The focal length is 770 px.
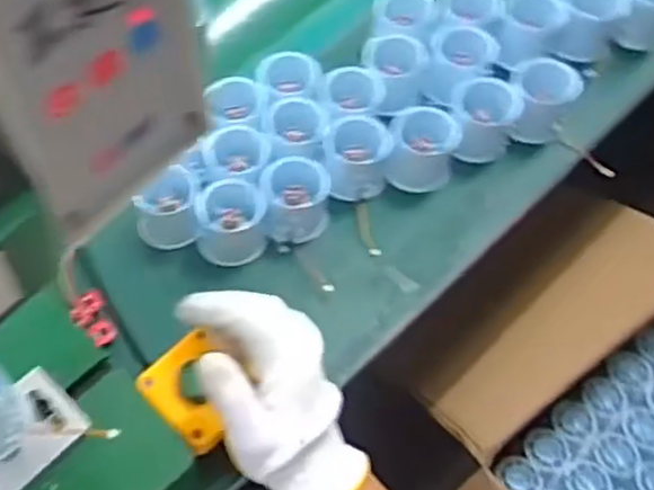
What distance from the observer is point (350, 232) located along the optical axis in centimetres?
66.5

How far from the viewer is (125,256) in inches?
25.47

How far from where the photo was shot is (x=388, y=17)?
0.752 m

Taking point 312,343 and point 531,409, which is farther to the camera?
point 531,409

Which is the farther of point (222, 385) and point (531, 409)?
point (531, 409)

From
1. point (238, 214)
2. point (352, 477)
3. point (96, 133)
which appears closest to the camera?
point (96, 133)

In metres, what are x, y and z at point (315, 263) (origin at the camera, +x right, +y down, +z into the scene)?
(-0.012, 0.015, 0.642)

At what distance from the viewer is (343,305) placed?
2.038 ft

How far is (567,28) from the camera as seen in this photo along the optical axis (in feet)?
2.528

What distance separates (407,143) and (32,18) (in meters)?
0.496

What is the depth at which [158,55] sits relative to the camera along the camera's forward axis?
272 mm

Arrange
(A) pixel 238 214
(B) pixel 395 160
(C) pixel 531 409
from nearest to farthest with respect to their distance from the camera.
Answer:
1. (A) pixel 238 214
2. (B) pixel 395 160
3. (C) pixel 531 409

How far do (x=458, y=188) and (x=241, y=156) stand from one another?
0.629ft

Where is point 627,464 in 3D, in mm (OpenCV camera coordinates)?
(382, 289, 1099)

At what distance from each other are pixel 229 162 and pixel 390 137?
0.137 meters

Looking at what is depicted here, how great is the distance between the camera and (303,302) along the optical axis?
2.046ft

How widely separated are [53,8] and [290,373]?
32.0 centimetres

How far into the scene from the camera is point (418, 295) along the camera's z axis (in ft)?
2.093

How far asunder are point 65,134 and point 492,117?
0.511 m

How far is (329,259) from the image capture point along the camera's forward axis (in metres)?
0.647

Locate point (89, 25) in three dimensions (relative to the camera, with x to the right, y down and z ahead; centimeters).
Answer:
(-7.6, -7.0, 23.8)

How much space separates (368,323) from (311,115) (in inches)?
7.40

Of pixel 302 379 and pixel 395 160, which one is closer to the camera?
pixel 302 379
